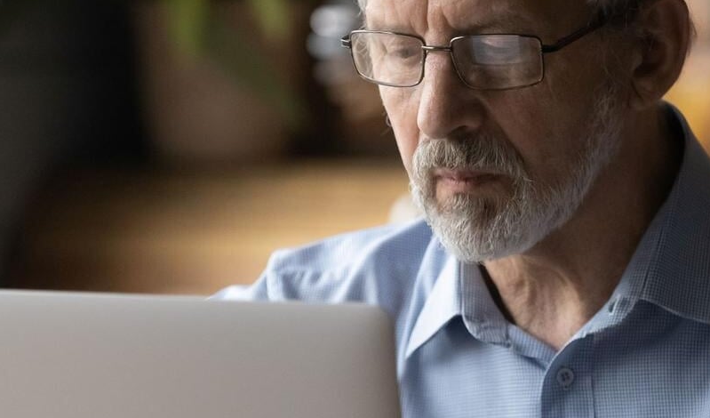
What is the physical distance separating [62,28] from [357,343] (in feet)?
13.0

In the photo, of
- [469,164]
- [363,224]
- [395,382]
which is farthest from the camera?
[363,224]

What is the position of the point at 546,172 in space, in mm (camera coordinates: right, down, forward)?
(144, -27, 3284)

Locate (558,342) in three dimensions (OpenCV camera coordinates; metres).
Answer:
(0.16, 0.10, 3.43)

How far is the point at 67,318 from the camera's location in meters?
2.45

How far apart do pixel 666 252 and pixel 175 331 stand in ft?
3.25

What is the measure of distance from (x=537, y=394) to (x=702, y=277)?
0.16 m

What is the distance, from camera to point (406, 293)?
3675 millimetres

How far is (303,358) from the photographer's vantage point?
2.35m

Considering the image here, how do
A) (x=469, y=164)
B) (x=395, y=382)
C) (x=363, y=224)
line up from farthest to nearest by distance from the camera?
(x=363, y=224) > (x=469, y=164) > (x=395, y=382)

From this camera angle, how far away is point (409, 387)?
11.6ft

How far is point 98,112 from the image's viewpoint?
640 centimetres

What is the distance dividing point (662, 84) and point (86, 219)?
2.65 metres

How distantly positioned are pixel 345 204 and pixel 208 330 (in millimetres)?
3428

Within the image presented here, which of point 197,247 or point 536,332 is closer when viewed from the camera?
point 536,332

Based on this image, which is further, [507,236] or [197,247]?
[197,247]

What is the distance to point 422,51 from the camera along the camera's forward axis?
3.26 m

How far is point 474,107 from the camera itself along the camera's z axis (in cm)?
325

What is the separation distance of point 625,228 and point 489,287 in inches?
5.2

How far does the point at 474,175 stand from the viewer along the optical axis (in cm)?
327

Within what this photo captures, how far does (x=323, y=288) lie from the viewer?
3.71 m

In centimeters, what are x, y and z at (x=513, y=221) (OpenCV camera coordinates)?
(12, 1, 329)

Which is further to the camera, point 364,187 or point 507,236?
point 364,187
